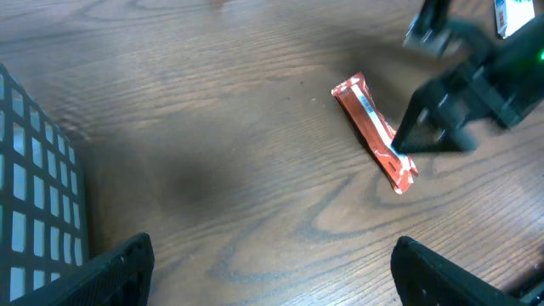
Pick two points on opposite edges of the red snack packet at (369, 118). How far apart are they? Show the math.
Physical size ≈ 17.0 cm
Edge pixels: (345, 81), (411, 182)
Apparent size = √((411 - 345)² + (182 - 81)²) = 121 px
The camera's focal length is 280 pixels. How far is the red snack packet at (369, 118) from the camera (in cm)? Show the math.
Distance from the camera = focal length · physical size / apparent size = 280 · 17.0 / 121 = 39.3 cm
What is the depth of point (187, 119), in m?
0.383
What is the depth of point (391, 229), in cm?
34.8
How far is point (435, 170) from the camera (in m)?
0.393
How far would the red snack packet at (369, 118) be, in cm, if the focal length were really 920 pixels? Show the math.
Distance from the camera = focal length · physical size / apparent size = 920 · 17.0 / 121 = 129.3 cm
